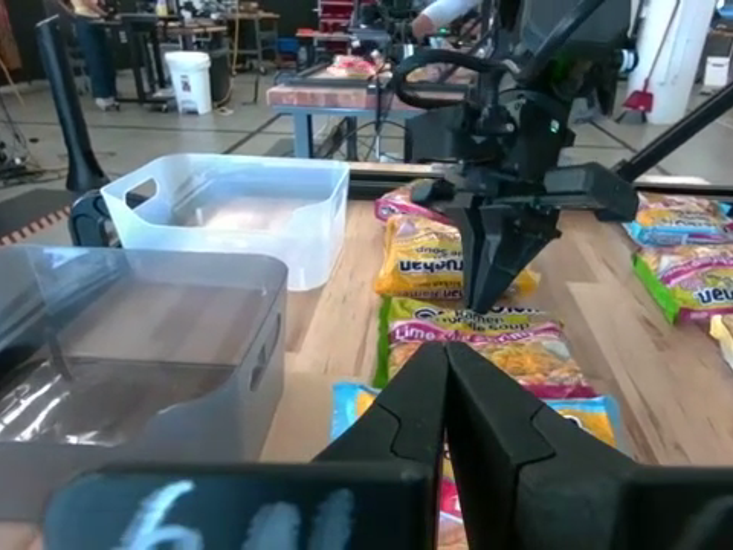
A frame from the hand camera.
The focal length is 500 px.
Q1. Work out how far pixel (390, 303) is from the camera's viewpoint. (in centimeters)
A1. 37.4 cm

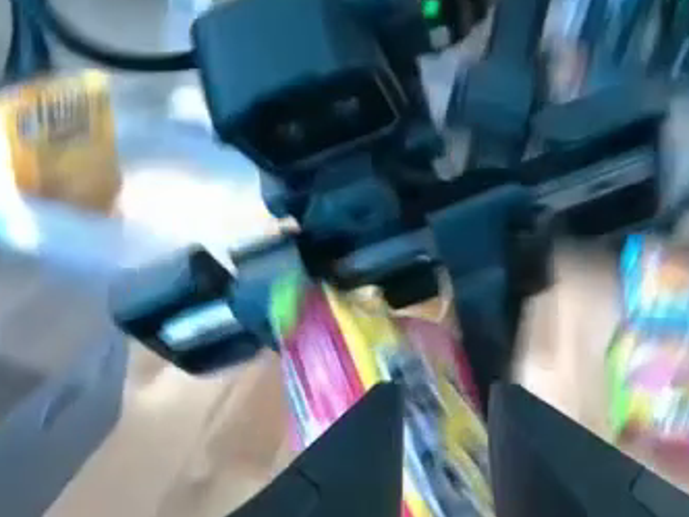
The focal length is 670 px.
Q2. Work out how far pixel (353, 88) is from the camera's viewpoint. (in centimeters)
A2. 18.0 cm

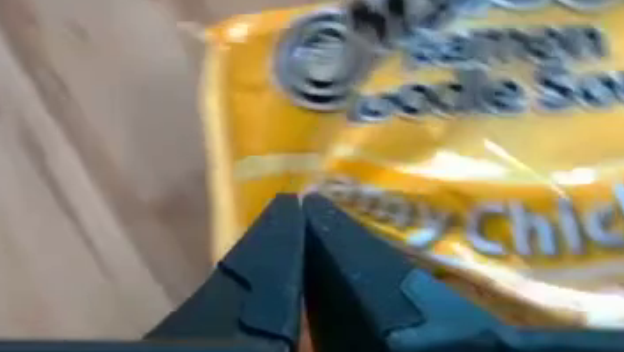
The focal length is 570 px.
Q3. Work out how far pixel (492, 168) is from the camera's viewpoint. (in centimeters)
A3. 11.2 cm

